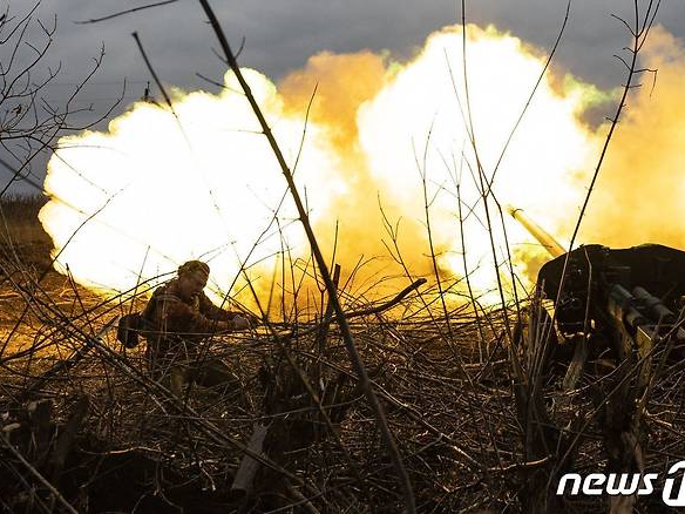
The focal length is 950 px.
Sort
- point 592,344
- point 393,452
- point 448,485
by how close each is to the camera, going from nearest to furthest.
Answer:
1. point 393,452
2. point 448,485
3. point 592,344

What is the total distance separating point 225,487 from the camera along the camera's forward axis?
3.94 meters

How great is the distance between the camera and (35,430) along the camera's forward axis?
367cm

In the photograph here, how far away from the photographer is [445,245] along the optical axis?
16.3m

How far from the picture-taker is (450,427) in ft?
14.7

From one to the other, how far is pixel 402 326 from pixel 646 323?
61.4 inches

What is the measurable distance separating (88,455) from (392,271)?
1782 centimetres

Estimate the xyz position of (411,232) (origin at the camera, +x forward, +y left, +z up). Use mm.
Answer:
(19533, -1409, 494)

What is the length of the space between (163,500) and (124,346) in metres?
0.77

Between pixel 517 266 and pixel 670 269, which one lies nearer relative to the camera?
pixel 670 269

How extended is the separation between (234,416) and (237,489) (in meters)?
1.33

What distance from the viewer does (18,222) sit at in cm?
2699

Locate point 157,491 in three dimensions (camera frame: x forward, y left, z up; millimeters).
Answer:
(3738, 729, -923)

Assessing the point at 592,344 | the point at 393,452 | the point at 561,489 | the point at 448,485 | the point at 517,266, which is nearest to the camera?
the point at 393,452

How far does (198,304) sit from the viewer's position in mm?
7230

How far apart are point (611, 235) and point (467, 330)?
1265 cm

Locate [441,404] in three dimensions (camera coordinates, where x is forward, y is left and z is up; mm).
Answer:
(4478, -467, -693)

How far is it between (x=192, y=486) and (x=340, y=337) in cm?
116

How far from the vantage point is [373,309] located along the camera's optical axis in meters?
4.28

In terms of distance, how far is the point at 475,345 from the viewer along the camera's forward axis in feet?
25.1

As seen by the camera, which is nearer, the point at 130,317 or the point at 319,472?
the point at 319,472

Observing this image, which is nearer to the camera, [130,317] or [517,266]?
[130,317]

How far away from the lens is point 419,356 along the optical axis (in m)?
5.03
